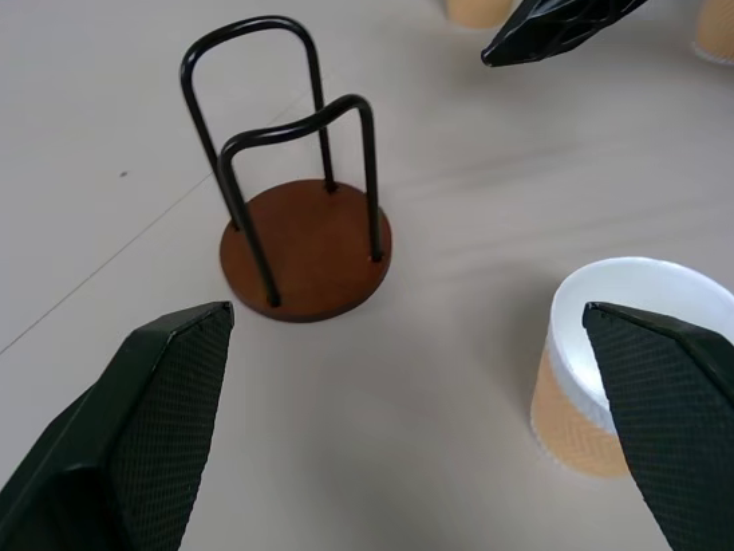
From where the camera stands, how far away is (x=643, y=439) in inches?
3.33

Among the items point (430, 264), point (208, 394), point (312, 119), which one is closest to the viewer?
point (208, 394)

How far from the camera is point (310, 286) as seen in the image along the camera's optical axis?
0.300 metres

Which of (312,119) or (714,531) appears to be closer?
(714,531)

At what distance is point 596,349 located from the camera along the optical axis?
4.02 inches

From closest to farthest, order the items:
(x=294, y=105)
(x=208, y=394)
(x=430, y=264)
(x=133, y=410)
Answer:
(x=133, y=410), (x=208, y=394), (x=430, y=264), (x=294, y=105)

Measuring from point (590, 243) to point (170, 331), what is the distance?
0.283m

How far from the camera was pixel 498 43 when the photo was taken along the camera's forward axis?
6.90 inches

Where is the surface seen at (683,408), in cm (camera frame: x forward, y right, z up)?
(7.5, 4.5, -1.9)

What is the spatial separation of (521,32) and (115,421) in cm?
16.7

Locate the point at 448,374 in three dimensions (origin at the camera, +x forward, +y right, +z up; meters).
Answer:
(0.267, 0.041, -0.050)

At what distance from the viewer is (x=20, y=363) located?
0.294 metres

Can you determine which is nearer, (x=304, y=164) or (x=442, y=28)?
(x=304, y=164)

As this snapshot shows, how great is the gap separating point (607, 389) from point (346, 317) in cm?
20.2

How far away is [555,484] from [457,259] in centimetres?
13.1

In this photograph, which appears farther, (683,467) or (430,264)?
(430,264)

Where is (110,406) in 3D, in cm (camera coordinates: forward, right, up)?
(6.2, -3.1, -1.6)

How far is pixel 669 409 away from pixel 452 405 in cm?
18.4

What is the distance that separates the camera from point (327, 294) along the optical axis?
0.970 ft

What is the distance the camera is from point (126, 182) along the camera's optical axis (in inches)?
14.58

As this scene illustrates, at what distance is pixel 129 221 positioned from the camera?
34.9 cm

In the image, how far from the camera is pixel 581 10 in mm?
166
